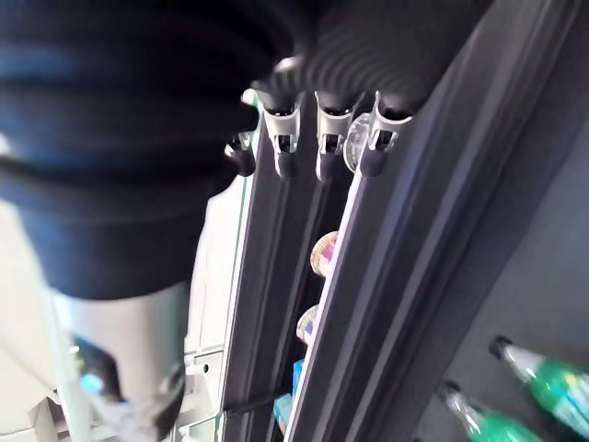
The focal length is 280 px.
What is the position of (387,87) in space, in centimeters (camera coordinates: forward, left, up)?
(8.3, -3.0, 4.3)

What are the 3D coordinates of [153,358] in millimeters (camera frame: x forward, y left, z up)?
(76, 37, -35)

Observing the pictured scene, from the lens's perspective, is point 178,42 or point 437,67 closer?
point 178,42

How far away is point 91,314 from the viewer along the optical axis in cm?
6.6

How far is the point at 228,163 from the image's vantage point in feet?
0.222

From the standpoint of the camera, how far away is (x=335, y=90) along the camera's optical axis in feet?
0.269

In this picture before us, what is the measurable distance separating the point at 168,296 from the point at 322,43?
7.3 centimetres

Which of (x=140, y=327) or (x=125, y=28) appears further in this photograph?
(x=140, y=327)

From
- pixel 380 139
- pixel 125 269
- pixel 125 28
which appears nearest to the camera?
pixel 125 28

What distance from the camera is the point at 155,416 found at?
91mm

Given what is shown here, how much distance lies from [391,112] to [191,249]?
91mm

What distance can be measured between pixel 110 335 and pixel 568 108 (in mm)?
349

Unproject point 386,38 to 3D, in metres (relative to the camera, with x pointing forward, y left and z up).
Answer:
(0.065, -0.023, 0.046)

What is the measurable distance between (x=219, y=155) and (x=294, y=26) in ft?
0.103

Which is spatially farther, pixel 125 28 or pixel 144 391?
pixel 144 391

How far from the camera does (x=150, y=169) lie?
54mm

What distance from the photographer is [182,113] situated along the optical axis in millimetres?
51

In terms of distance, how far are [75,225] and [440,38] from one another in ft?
0.305

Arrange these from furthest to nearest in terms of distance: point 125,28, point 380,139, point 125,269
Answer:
1. point 380,139
2. point 125,269
3. point 125,28

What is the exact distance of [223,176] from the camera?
6.7 cm

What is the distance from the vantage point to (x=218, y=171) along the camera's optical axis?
0.214 feet

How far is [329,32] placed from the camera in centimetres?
6.2

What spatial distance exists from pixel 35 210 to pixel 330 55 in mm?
72
